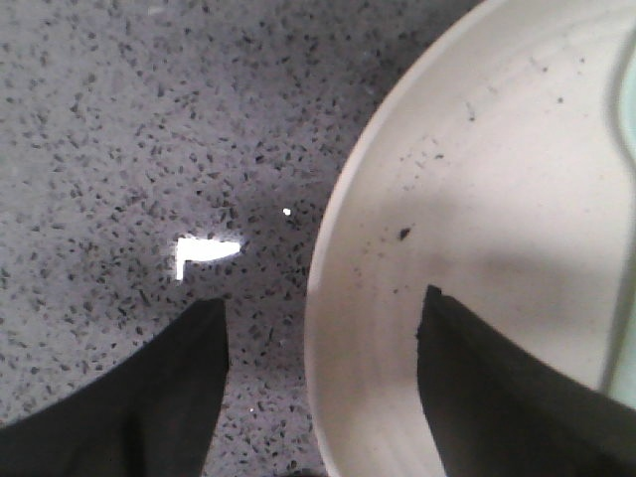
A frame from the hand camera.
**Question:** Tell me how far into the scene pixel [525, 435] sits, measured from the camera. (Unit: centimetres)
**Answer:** 7 centimetres

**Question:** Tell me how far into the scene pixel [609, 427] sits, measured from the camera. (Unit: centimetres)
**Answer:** 7 centimetres

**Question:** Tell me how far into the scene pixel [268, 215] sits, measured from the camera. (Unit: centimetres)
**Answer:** 14 centimetres

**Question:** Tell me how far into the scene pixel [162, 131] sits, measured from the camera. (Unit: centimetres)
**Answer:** 14 centimetres

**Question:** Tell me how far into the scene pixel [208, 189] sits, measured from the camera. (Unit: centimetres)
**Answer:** 14 centimetres

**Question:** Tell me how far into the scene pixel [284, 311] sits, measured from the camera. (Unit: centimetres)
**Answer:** 15 centimetres

